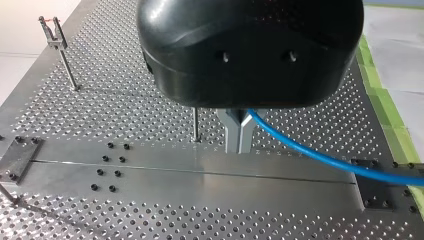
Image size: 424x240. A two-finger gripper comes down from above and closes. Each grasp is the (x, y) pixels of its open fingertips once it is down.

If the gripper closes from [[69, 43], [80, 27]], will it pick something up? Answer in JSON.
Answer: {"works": false, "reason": "misses"}

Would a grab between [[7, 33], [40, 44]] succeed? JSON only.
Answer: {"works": false, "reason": "misses"}

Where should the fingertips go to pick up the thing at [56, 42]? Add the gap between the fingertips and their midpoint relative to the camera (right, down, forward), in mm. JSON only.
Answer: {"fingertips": [[37, 35], [65, 23]], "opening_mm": 56, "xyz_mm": [-303, -181, 568]}

